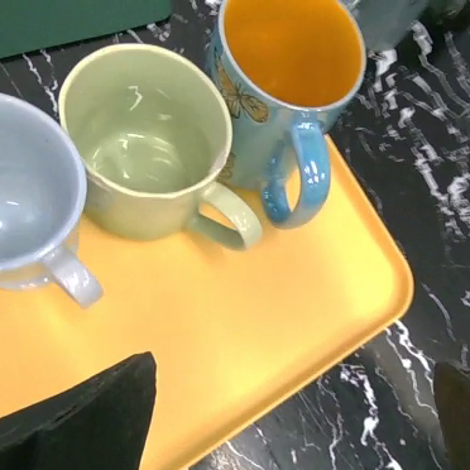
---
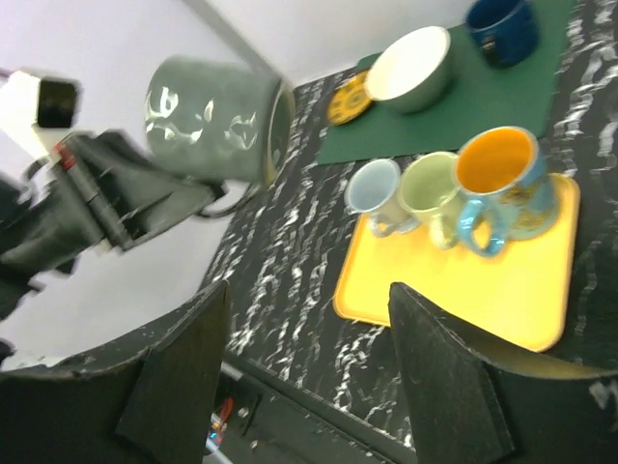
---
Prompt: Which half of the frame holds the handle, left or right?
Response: Right

